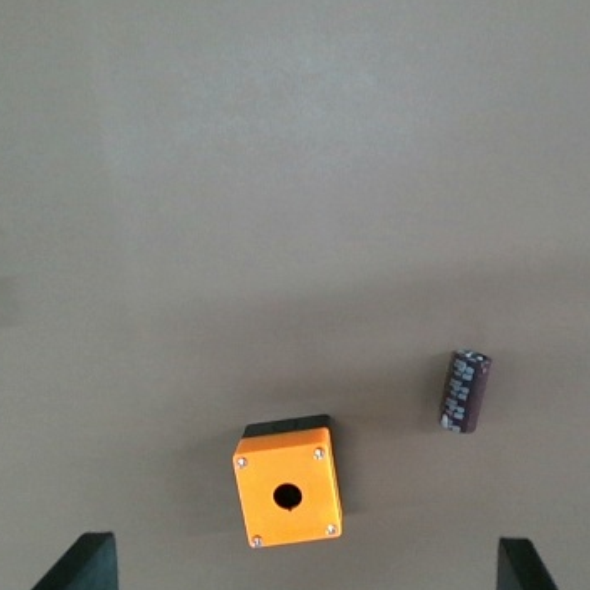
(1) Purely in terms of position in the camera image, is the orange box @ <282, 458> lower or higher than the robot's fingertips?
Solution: higher
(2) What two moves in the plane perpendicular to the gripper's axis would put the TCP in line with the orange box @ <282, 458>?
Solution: 4.1 centimetres to the left, 8.2 centimetres down
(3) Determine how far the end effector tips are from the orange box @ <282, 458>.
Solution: 32.6 centimetres
